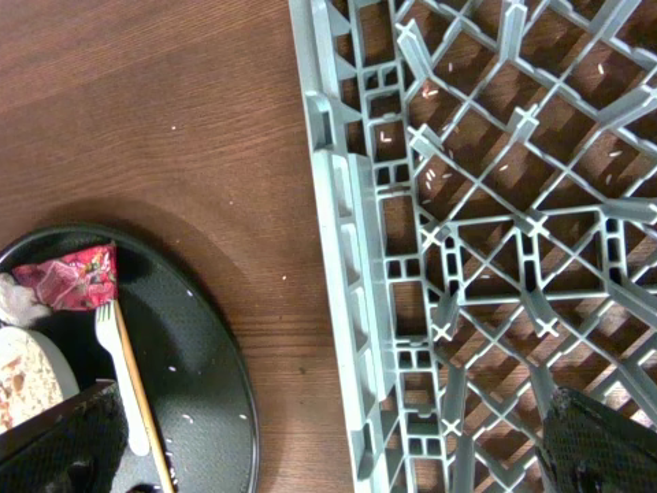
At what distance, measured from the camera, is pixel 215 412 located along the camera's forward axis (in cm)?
40.2

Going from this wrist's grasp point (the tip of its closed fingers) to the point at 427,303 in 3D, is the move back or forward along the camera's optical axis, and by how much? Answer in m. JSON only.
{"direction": "forward", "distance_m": 0.221}

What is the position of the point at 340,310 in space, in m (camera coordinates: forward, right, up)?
(0.249, 0.007, -0.036)

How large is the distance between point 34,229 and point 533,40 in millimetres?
456

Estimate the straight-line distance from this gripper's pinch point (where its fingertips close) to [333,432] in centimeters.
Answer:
29.9

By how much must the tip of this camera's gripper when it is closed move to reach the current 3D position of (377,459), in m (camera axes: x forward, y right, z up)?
(0.170, 0.028, -0.093)

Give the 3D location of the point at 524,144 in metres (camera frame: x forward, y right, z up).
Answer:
(0.287, 0.129, 0.067)

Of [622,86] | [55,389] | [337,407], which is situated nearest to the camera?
[622,86]

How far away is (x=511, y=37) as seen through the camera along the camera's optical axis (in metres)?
0.253

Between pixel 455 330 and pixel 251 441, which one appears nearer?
pixel 455 330

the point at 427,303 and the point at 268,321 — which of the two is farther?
the point at 268,321

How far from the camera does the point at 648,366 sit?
284 mm

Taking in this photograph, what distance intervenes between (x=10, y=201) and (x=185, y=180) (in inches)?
8.67

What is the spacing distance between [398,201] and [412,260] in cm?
4.4

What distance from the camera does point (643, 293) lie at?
10.50 inches

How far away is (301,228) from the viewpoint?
14.12 inches

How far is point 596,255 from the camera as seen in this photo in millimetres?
283

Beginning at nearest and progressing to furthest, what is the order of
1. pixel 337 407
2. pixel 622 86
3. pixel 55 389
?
1. pixel 622 86
2. pixel 337 407
3. pixel 55 389

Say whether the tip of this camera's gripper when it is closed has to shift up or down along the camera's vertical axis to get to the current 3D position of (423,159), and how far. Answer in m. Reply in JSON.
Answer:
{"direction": "up", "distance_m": 0.095}

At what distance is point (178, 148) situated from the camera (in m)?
0.389

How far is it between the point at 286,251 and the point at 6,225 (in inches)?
12.80

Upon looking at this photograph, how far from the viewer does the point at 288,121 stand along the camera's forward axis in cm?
35.3

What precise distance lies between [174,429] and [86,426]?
380mm

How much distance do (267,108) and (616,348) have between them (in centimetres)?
30.6

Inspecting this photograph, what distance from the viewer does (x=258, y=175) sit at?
36.6 cm

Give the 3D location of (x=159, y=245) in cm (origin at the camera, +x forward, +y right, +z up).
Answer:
(40.6, -15.4, 0.1)

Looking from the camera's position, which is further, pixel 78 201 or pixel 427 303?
pixel 78 201
